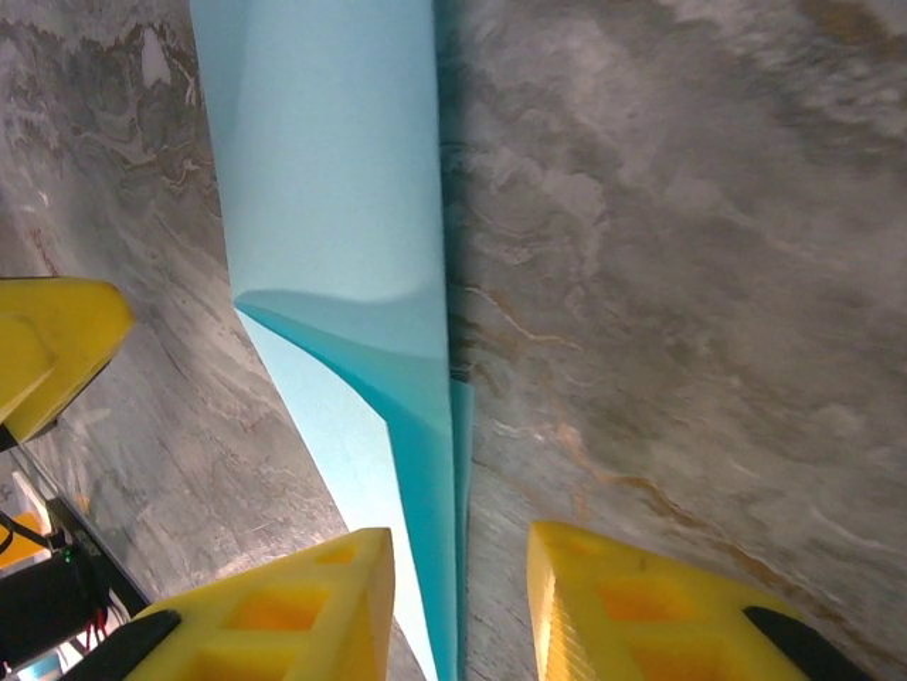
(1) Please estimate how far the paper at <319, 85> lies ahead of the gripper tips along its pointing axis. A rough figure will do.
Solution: 7 centimetres or so.
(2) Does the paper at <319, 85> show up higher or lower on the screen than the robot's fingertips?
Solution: In the picture, the paper at <319, 85> appears higher than the robot's fingertips.
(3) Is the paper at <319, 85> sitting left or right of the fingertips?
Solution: Easy: left.
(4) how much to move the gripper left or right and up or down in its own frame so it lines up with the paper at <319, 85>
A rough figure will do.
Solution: Shift 3 centimetres left and 7 centimetres up.
